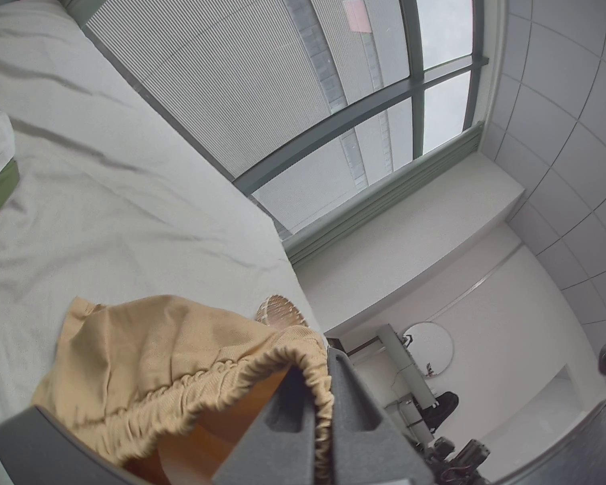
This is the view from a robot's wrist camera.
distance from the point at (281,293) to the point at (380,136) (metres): 1.47
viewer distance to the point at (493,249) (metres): 2.07
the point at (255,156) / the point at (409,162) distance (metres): 1.57
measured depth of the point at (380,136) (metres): 1.55
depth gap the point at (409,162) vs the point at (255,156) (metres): 0.55
